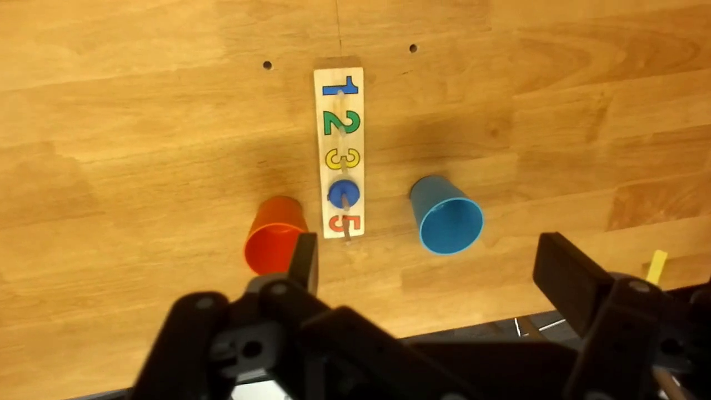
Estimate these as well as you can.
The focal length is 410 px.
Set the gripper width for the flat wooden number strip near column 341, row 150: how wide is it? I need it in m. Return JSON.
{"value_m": 0.055}
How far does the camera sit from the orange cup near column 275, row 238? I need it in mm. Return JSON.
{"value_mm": 530}
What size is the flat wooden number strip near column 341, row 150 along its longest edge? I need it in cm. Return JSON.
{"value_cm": 21.0}
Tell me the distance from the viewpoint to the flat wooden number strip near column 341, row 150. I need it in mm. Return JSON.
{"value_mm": 487}
